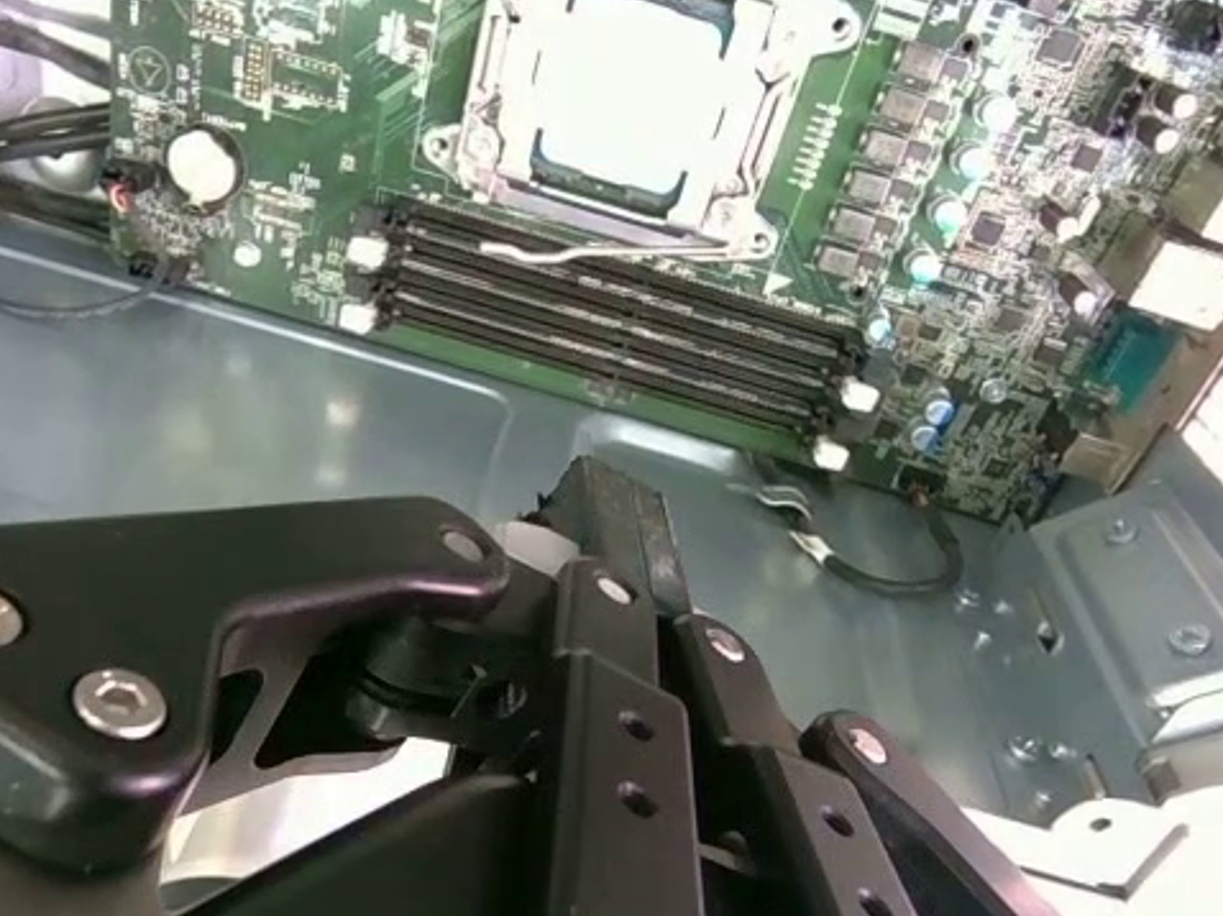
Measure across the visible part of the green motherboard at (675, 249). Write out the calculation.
True span ~ 29.0 cm
Opposite edges: (121, 249), (1114, 249)
Apparent span = 1114 - 121 = 993 px
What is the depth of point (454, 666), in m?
0.113
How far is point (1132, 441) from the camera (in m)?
0.283
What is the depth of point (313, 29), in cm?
27.4
